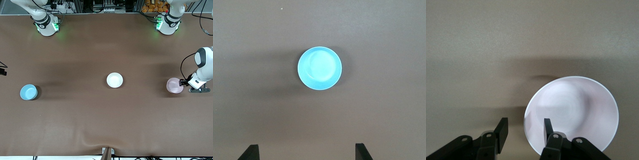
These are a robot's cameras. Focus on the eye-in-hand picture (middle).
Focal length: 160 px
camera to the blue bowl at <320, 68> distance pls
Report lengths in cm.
48.9 cm

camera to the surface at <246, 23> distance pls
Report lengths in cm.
46.2 cm

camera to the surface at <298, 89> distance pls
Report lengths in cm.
51.0 cm

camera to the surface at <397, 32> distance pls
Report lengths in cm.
45.8 cm

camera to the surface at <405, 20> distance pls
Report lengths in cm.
44.9 cm

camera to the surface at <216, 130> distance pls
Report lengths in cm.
55.5 cm

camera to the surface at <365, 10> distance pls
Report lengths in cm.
44.6 cm

